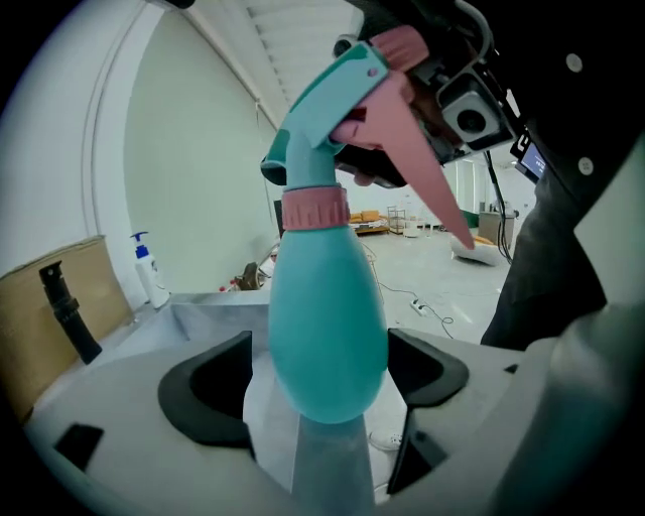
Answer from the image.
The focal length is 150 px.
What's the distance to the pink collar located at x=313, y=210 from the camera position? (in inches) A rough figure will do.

2

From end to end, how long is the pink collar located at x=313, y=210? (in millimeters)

26

